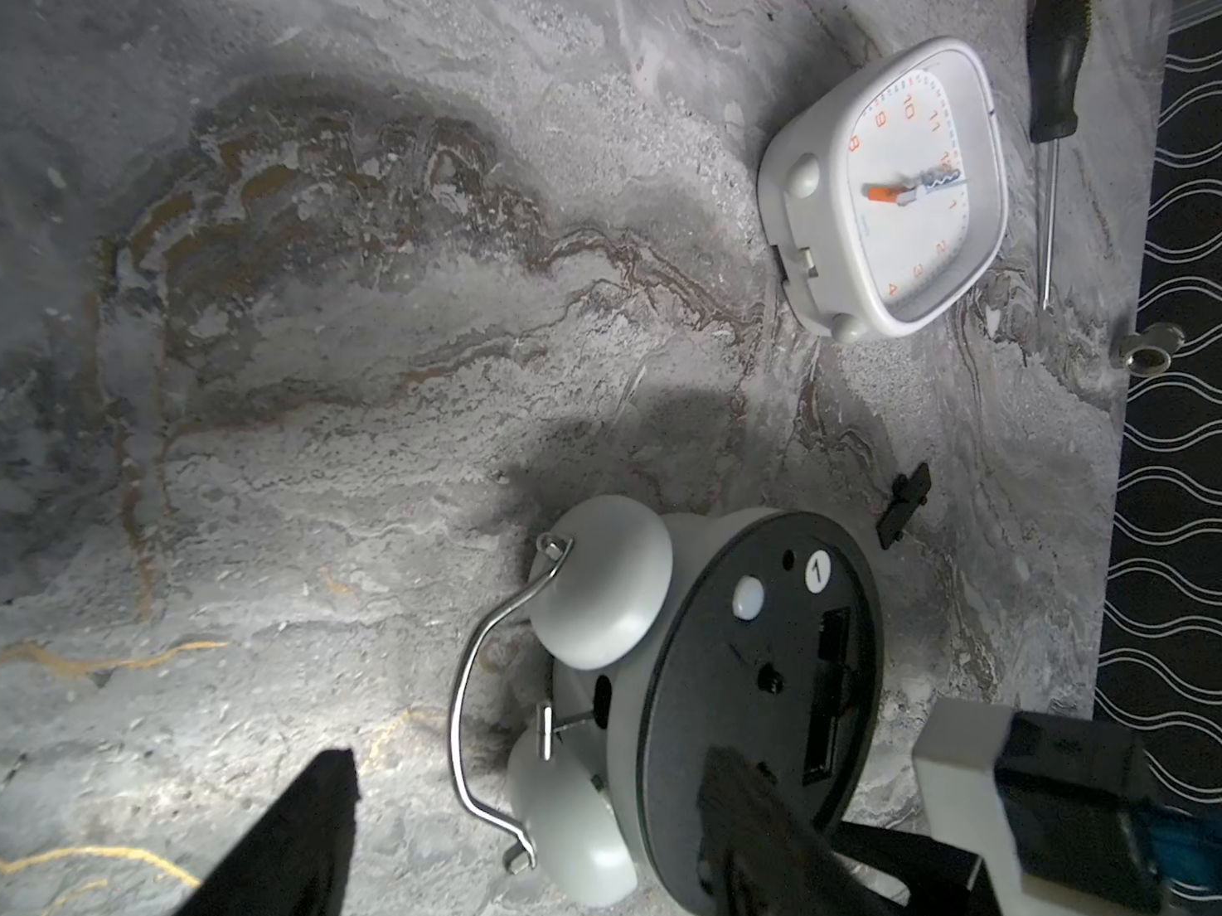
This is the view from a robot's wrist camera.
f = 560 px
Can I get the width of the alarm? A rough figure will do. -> Approximately 10 centimetres.
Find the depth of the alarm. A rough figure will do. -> Approximately 21 centimetres.
